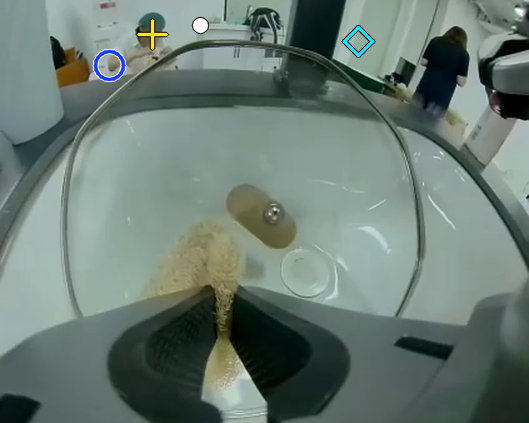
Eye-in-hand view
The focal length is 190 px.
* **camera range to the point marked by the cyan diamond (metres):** 2.101
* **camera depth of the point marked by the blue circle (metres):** 0.881
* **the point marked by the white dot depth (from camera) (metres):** 1.510
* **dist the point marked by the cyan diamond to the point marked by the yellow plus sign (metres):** 2.772
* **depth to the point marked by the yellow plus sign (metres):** 0.941
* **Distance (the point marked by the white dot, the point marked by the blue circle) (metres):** 1.313
